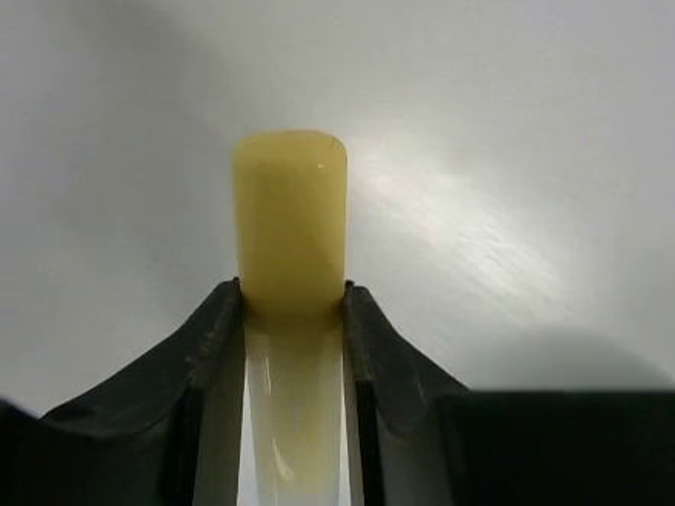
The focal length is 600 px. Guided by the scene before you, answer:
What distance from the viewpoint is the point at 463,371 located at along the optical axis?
0.833 feet

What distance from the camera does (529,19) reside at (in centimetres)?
22.0

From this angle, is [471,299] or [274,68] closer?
[274,68]

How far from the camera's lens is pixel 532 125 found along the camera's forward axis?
23.1 centimetres

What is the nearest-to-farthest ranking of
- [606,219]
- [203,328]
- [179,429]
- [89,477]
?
[89,477], [179,429], [203,328], [606,219]

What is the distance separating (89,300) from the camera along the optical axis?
0.232 meters

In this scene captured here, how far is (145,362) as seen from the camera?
0.312ft

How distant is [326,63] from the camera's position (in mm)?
218

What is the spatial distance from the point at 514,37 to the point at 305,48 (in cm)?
7.8

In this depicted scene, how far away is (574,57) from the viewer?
0.225 m

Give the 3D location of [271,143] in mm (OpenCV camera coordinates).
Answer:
(-14, -23, 126)

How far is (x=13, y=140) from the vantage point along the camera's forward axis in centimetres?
21.5

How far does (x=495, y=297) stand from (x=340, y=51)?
11.5 centimetres

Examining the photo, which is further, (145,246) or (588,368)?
(588,368)

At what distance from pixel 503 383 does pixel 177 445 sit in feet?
0.683

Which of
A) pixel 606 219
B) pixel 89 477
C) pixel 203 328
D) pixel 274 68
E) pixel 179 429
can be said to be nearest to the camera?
pixel 89 477

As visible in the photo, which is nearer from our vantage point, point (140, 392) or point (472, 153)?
point (140, 392)

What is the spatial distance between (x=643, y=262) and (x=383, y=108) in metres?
0.125

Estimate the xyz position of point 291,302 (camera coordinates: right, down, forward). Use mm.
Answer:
(-10, 11, 134)

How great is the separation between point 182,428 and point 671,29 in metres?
0.236

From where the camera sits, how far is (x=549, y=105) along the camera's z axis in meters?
0.229

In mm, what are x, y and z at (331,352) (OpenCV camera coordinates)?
(-1, 23, 142)

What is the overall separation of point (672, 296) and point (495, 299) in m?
0.076
